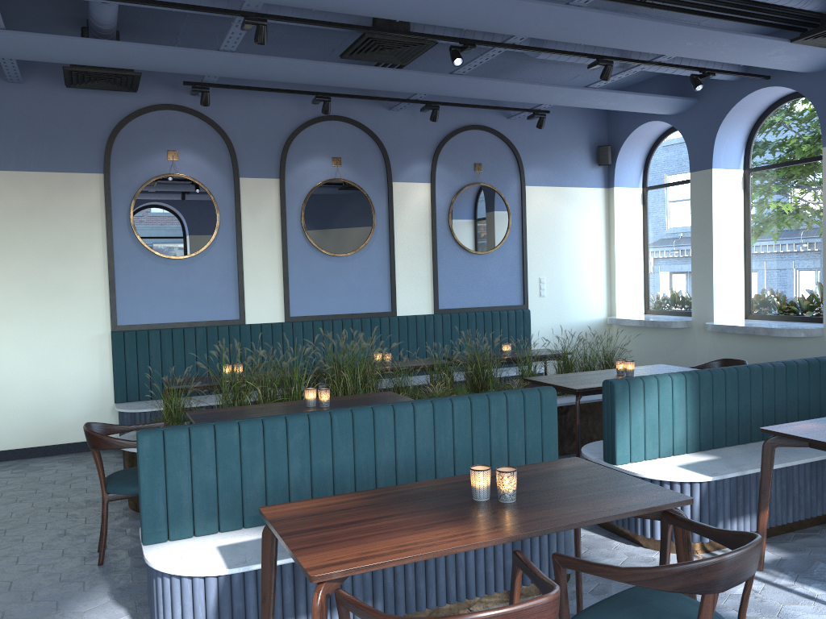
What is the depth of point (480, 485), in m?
2.64
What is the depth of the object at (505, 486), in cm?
264.5
